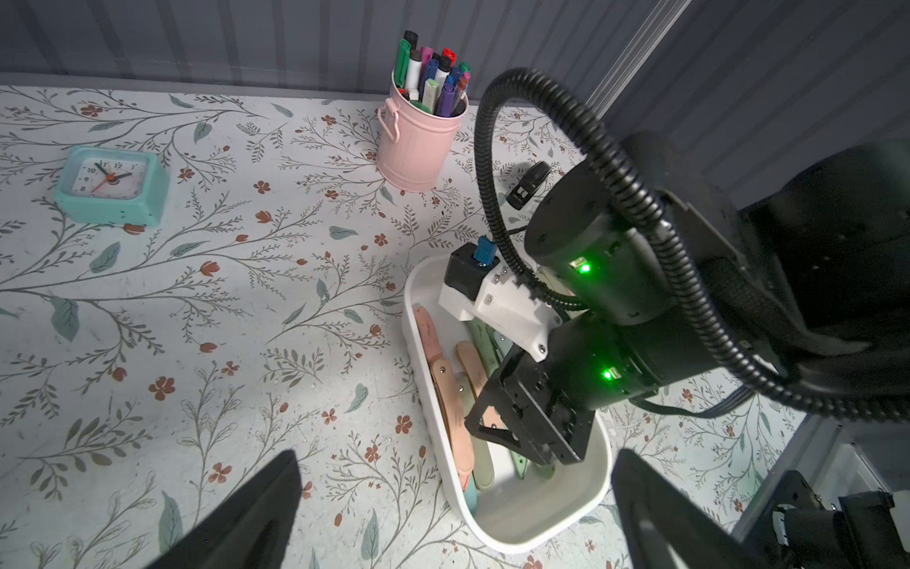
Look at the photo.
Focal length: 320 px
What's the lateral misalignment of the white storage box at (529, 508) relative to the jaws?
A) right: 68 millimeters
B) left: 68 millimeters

A)

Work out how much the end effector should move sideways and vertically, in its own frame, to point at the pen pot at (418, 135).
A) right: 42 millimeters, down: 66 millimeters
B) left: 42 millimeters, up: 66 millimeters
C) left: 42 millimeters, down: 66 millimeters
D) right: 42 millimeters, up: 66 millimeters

B)

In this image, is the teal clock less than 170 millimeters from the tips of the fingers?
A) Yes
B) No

B)

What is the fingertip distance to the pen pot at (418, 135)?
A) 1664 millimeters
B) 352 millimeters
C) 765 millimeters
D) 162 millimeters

B)

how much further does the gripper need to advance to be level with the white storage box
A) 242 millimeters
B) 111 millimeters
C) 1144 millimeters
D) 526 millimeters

B)

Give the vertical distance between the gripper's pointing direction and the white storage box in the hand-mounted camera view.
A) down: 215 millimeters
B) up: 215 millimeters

A)

